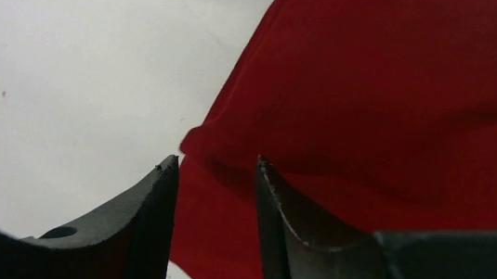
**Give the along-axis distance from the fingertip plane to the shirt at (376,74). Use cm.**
approx. 3.5 centimeters

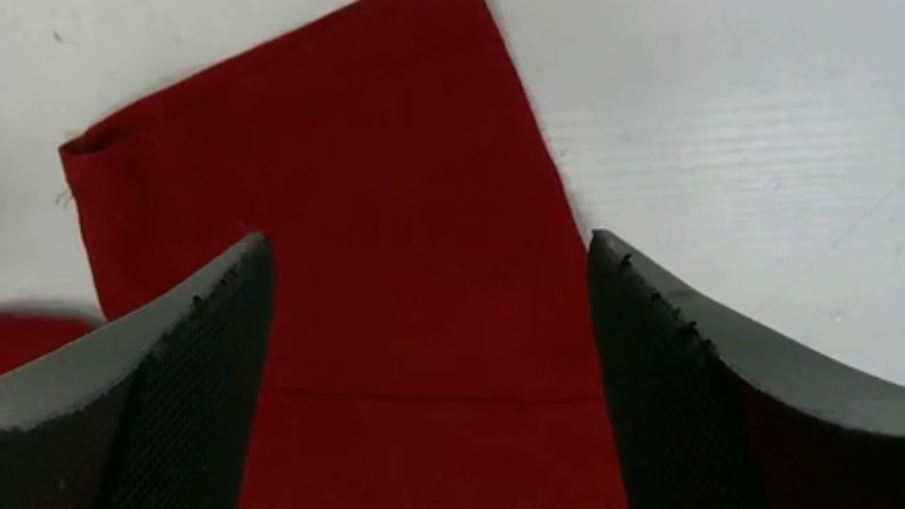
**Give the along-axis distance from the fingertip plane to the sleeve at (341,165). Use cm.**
approx. 10.4 centimeters

